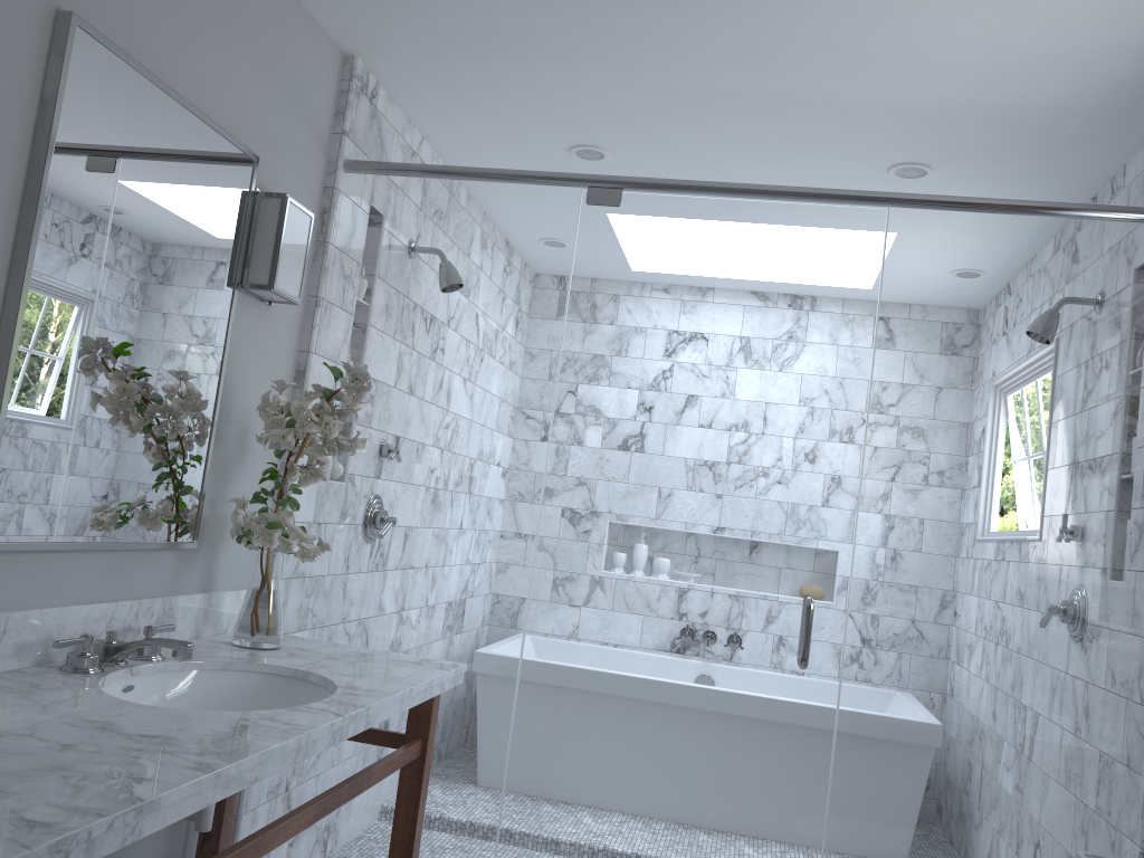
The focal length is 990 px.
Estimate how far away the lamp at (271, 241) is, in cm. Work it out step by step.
Endpoints: (286, 194), (268, 302)
Physical size ≈ 28.4 cm
Size in pixels = √((286 - 268)² + (302 - 194)²) = 109 px
Distance = focal length · physical size / size in pixels = 990 · 28.4 / 109 = 257.9 cm
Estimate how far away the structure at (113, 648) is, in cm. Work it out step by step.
Endpoints: (62, 665), (193, 647)
Physical size ≈ 26.9 cm
Size in pixels = √((193 - 62)² + (665 - 647)²) = 132 px
Distance = focal length · physical size / size in pixels = 990 · 26.9 / 132 = 201.8 cm
